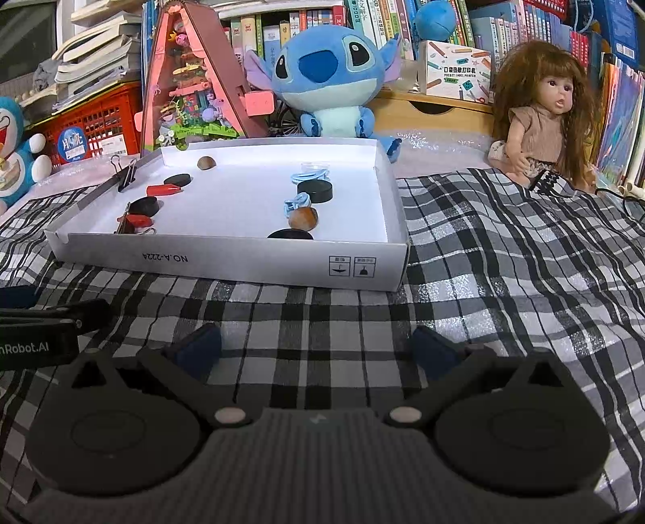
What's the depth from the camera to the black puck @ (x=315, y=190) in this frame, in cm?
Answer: Around 27 centimetres
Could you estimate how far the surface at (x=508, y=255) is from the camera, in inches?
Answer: Around 8 inches
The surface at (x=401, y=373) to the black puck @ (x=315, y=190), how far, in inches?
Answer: Around 7 inches
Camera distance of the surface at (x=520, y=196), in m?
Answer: Around 0.28 metres
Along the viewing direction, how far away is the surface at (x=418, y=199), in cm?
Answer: Around 27 centimetres
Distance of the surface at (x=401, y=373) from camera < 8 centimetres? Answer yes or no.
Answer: No
